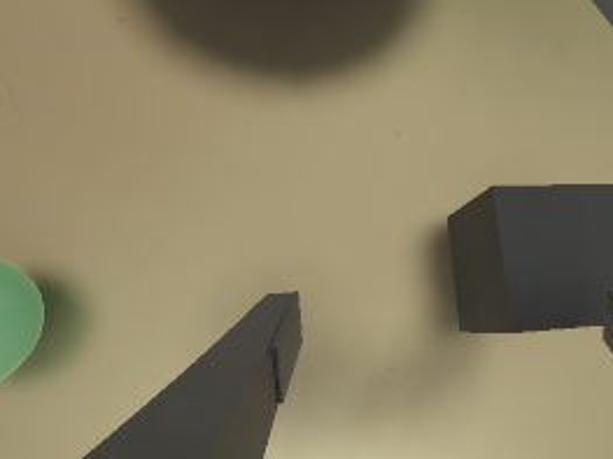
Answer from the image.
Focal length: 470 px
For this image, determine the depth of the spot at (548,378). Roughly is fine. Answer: 176 mm.
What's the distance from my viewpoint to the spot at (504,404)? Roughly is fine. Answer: 174 mm.
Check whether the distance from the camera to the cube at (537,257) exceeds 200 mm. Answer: No.
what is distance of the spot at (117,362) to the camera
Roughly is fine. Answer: 174 mm.
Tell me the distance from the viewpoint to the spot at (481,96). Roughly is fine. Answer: 199 mm.
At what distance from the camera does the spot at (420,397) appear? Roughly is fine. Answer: 174 mm.
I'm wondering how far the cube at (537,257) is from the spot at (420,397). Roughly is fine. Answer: 70 mm.
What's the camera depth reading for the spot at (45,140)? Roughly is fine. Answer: 188 mm.
